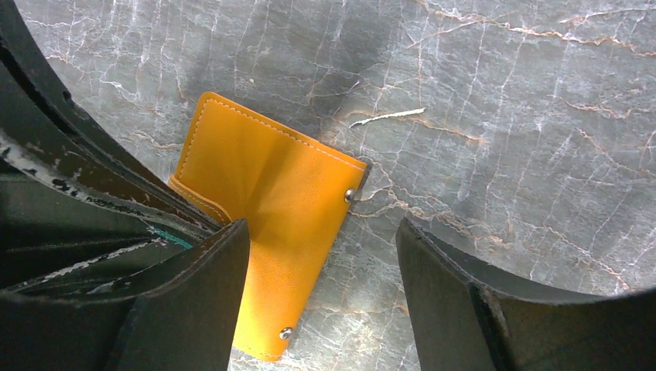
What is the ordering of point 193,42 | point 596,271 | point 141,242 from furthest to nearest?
point 193,42 → point 596,271 → point 141,242

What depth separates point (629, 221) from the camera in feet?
0.441

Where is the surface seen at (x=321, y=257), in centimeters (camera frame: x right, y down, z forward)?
(-0.2, 3.3, 15.4)

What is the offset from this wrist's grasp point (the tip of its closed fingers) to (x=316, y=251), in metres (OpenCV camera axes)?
(-0.003, 0.013, 0.002)

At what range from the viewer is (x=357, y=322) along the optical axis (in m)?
0.161

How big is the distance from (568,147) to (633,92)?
30 millimetres

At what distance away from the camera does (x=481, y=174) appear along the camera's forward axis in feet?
0.476

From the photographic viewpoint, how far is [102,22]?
180 millimetres

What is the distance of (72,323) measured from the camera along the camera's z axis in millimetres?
47

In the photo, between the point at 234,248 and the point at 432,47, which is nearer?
the point at 234,248

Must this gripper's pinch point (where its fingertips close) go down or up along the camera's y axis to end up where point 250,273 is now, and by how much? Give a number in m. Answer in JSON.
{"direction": "down", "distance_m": 0.024}

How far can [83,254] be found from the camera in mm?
104

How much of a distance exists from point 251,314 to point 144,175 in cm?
8.4

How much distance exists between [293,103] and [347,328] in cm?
11.2

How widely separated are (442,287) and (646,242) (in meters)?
0.107

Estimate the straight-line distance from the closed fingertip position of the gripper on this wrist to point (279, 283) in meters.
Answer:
0.035

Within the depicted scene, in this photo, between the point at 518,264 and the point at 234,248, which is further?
the point at 518,264

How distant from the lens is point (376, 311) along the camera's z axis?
0.520 feet

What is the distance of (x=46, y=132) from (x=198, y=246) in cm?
4.9

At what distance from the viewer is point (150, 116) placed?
178mm

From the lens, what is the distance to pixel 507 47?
14.0cm

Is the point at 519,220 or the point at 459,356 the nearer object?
the point at 459,356

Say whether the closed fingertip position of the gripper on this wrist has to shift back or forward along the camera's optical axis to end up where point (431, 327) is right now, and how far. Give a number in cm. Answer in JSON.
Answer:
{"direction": "back", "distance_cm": 4.9}

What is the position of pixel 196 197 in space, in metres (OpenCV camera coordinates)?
(-0.060, 0.005, 0.155)

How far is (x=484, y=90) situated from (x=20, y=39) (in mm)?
156

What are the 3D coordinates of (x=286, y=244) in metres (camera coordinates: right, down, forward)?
(-0.018, 0.026, 0.152)

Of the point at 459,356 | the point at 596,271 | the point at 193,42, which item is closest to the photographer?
the point at 459,356
